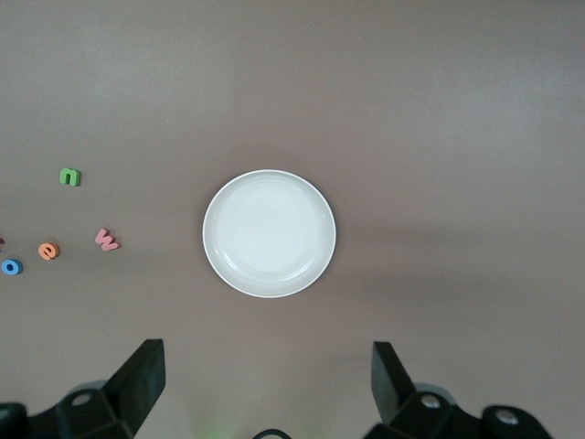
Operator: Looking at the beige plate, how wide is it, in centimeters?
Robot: 20.0 cm
